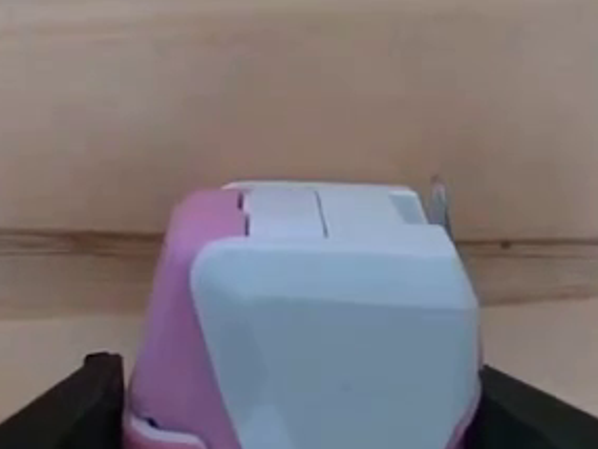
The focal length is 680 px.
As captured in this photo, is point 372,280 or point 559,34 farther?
point 559,34

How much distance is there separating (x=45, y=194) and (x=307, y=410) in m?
0.054

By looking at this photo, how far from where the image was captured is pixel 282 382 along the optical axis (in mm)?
81

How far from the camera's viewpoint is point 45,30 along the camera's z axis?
9.7cm

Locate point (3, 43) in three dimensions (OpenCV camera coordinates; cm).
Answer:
(-4.3, -2.6, 9.7)

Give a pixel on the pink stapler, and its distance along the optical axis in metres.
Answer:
(315,393), 0.081 metres

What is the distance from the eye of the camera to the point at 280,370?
8.0cm

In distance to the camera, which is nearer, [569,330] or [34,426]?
[34,426]

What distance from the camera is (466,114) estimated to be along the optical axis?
0.108 meters

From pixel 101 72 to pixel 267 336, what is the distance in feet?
0.158

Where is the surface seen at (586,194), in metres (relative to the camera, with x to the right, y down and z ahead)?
(0.045, -0.005, 0.113)

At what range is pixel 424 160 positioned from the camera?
10.9cm

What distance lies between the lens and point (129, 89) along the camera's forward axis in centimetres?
10.1

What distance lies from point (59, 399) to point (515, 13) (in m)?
0.084

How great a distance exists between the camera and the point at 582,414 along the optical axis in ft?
0.277

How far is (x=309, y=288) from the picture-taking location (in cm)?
7.9

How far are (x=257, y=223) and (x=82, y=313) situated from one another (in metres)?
0.042

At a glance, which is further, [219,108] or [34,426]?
[219,108]
